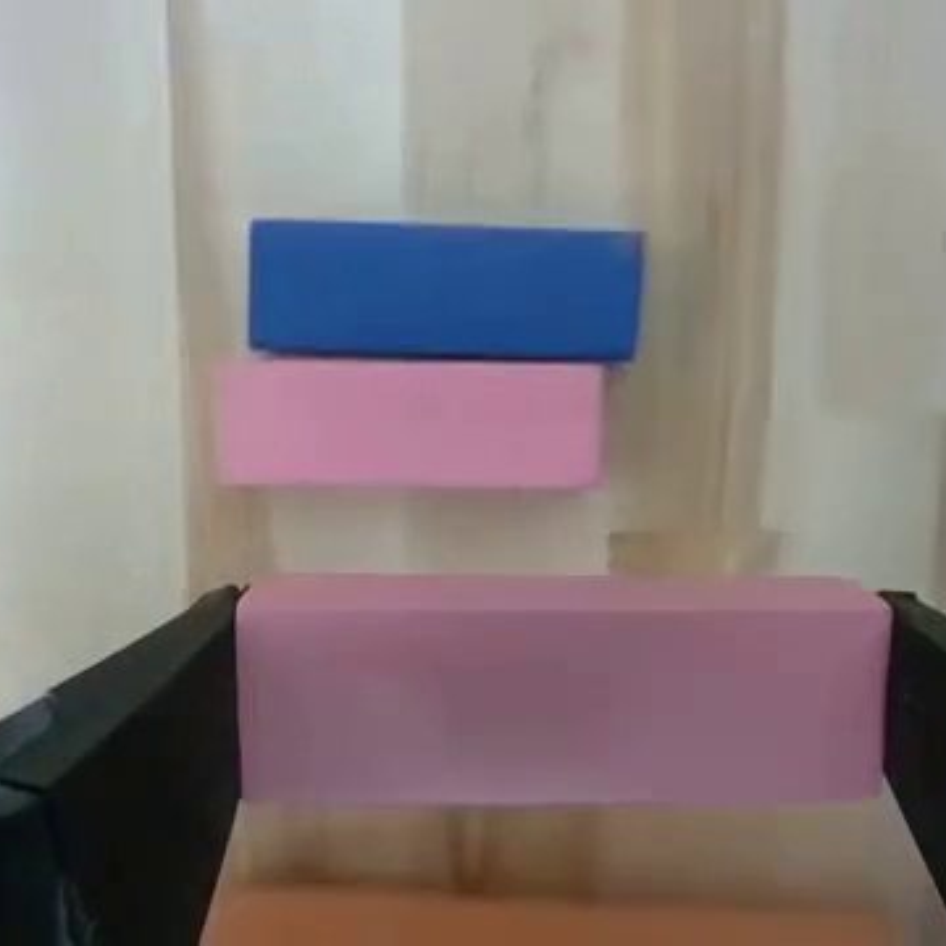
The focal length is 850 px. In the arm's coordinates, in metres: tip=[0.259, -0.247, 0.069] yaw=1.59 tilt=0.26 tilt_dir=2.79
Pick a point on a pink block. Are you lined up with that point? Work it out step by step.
Pink block: pixel (561, 689)
Going straight down, the gripper lands at: (569, 629)
Error right in the image ≈ -0.004 m
Error up in the image ≈ -0.002 m
Image right, in the arm's axes = (cos(yaw), sin(yaw)) = (cos(1.59), sin(1.59)) = (-0.019, 1.000)
Image up, in the arm's axes = (-sin(yaw), cos(yaw)) = (-1.000, -0.019)
Move = error right × image right + error up × image up = -0.004 × (-0.019, 1.000) + (-0.002) × (-1.000, -0.019) = (0.002, -0.004) m
New position = tip + move = (0.259, -0.247) + (0.002, -0.004) = (0.261, -0.251) m
Distance to move = √(0.002² + (-0.004)²) = 0.004 m
Lined up (within 0.02 m)? 0.004 < 0.02, so yes
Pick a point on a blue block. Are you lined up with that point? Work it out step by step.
Blue block: pixel (442, 290)
Going straight down, the gripper lands at: (569, 629)
Error right in the image ≈ -0.014 m
Error up in the image ≈ 0.049 m
Image right, in the arm's axes = (cos(yaw), sin(yaw)) = (cos(1.59), sin(1.59)) = (-0.019, 1.000)
Image up, in the arm's axes = (-sin(yaw), cos(yaw)) = (-1.000, -0.019)
Move = error right × image right + error up × image up = -0.014 × (-0.019, 1.000) + 0.049 × (-1.000, -0.019) = (-0.049, -0.015) m
New position = tip + move = (0.259, -0.247) + (-0.049, -0.015) = (0.210, -0.262) m
Distance to move = √((-0.049)² + (-0.015)²) = 0.051 m
Lined up (within 0.02 m)? 0.051 ≥ 0.02, so no
